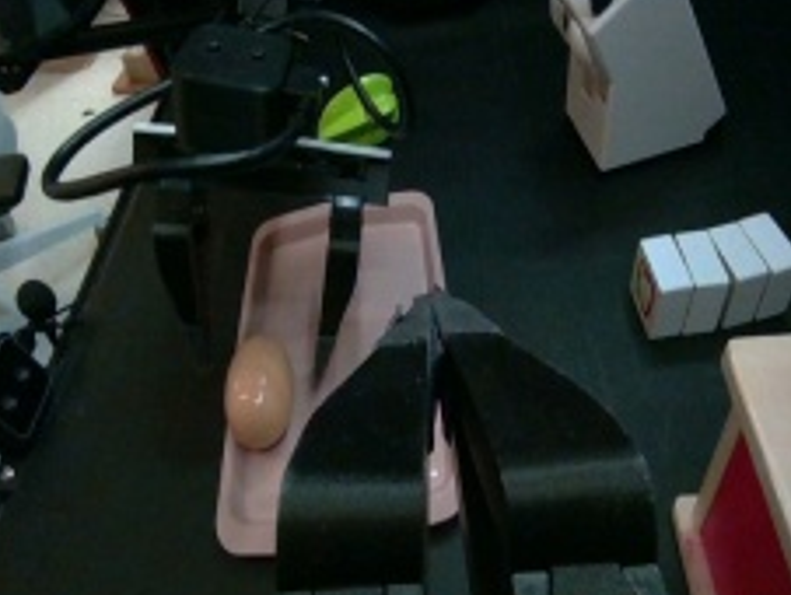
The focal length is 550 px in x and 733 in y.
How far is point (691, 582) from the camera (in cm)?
27.0
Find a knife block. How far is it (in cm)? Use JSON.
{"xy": [635, 47], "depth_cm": 38.7}
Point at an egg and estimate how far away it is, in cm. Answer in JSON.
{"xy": [264, 390], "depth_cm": 32.2}
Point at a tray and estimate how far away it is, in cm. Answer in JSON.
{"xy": [257, 498], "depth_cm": 32.1}
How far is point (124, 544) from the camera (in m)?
0.32
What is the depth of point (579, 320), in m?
0.37
